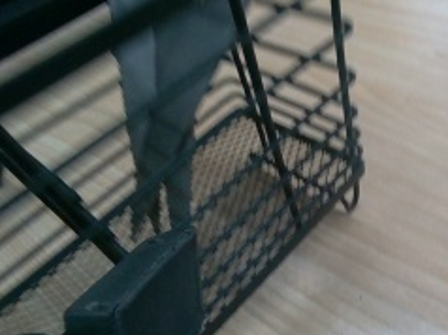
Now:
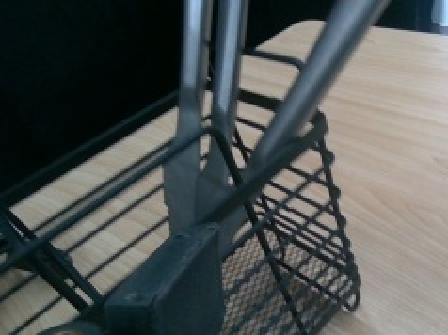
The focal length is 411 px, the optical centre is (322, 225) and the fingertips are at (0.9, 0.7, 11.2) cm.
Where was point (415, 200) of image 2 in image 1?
[416, 95]
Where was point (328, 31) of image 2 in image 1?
out of view
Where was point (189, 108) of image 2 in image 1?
out of view
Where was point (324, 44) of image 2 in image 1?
out of view
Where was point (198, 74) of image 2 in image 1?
out of view
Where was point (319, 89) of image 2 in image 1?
out of view
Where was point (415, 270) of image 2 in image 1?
[420, 167]
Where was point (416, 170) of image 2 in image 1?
[416, 64]
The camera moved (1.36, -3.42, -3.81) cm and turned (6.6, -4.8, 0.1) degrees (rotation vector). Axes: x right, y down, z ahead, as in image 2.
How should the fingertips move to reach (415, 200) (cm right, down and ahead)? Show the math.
In image 1: (416, 95)
Lens distortion: small
With the camera's turn undone = (416, 95) rotated by (-6.6, 4.8, -0.1) degrees = (450, 143)
Shift in y = 143 - 200 = -57 px
Pixels from centre = 143 - 225 = -82 px
Depth = (focal length · move down - pixels from centre · move ahead) / shift = (411 · (-3.42) - (-82) · (-3.81)) / (-57) = (-1405.62 - 312.42) / (-57) = -1718.04 / (-57) = 30.1 cm
Right of the camera = (x - centre x) · depth / focal length = (415 - 322) · 30.1 / 411 = 6.8 cm
Down from the camera = (y - centre y) · depth / focal length = (200 - 225) · 30.1 / 411 = -1.8 cm
Offset = (right, down, depth) - fingertips = (6.8, -1.8, 30.1) - (0.9, 0.7, 11.2) = (5.9, -2.5, 18.9) cm
Between the fingers? no
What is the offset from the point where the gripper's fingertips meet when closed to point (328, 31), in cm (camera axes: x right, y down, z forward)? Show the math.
In image 1: out of view, so can't triangulate
Estimated depth ≈ 12.1 cm
Right of the camera = (x - centre x) · depth / focal length = (328 - 322) · 12.1 / 411 = 0.2 cm
Down from the camera = (y - centre y) · depth / focal length = (31 - 225) · 12.1 / 411 = -5.7 cm
Offset = (right, down, depth) - fingertips = (0.2, -5.7, 12.1) - (0.9, 0.7, 11.2) = (-0.7, -6.4, 0.9) cm
Between the fingers? no
